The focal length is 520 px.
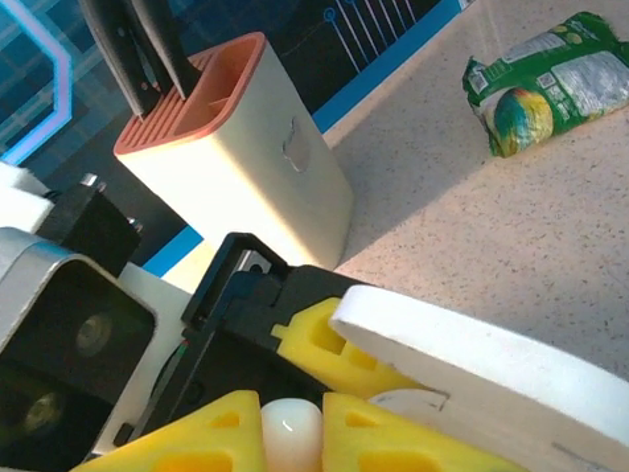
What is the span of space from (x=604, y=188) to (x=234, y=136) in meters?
0.300

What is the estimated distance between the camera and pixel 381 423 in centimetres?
7.9

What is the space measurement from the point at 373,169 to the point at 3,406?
1.679ft

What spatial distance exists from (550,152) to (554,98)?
50mm

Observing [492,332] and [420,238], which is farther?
[420,238]

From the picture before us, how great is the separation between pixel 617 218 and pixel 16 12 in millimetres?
578

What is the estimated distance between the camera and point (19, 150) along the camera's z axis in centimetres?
55.2

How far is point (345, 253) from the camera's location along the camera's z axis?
20.43 inches

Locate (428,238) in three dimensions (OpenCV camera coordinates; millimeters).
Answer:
(104, 2, 481)

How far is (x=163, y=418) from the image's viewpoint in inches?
5.34

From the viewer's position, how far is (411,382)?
0.118m

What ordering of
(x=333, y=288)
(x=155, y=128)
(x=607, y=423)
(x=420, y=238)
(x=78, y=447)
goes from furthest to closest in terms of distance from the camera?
(x=420, y=238) > (x=155, y=128) > (x=333, y=288) > (x=78, y=447) > (x=607, y=423)

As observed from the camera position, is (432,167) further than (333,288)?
Yes

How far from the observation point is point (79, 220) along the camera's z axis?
0.111 metres

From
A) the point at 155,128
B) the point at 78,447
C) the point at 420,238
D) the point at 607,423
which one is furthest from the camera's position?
the point at 420,238

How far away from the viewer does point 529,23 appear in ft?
1.997

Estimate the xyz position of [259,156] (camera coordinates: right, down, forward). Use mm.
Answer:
(-44, -64, 412)

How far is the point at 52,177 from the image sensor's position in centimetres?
58.2

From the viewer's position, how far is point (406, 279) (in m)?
0.465

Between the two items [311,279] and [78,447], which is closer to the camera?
[78,447]

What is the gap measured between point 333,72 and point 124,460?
0.695 meters

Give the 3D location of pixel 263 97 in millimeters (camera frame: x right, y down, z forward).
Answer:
(-41, -113, 416)

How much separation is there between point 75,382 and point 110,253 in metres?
0.031
